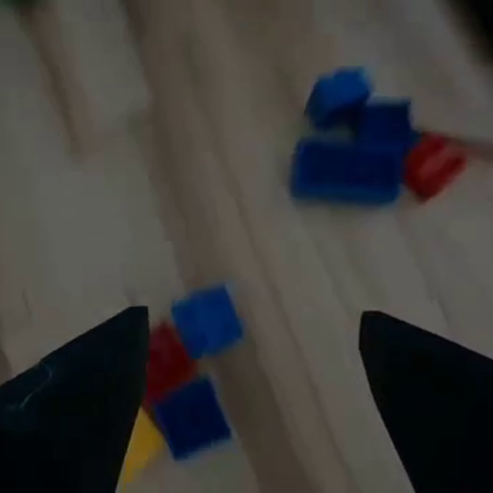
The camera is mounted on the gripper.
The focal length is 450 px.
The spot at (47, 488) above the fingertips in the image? No
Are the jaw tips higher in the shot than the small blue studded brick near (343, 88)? No
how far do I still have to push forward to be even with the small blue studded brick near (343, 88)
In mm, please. 197 mm
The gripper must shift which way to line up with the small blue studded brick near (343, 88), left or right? Right
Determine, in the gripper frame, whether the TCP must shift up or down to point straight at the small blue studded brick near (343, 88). Up
